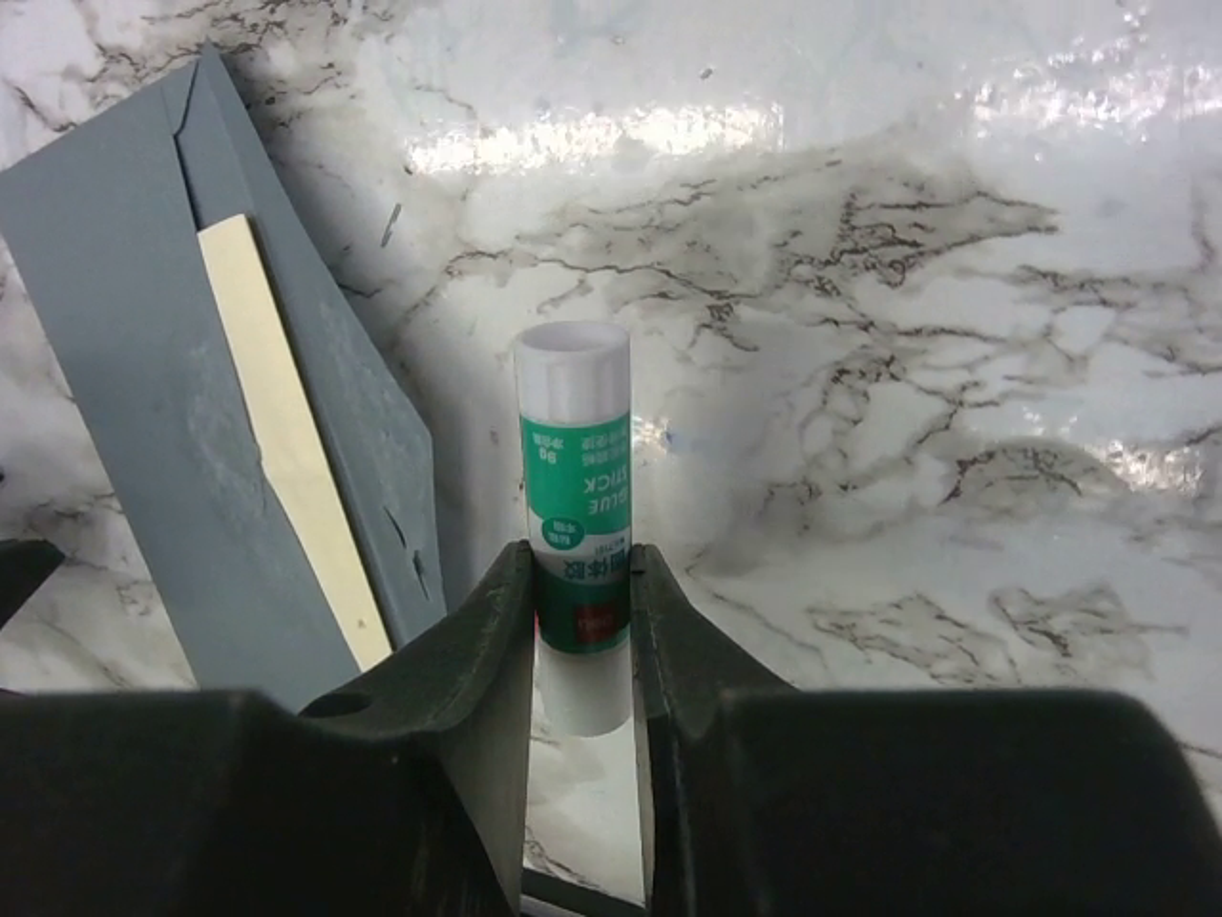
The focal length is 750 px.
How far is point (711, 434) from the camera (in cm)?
17.9
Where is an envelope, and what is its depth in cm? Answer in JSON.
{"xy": [104, 211], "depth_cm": 22.8}
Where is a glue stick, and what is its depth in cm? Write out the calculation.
Position in the image: (575, 386)
Edge pixels: (529, 528), (629, 527)
Size in pixels = √((629 - 529)² + (528 - 527)²) = 100 px
Physical size ≈ 1.7 cm
Distance from the camera = focal length · physical size / size in pixels = 750 · 1.7 / 100 = 12.8 cm
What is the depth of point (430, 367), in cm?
20.3
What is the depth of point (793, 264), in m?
0.16
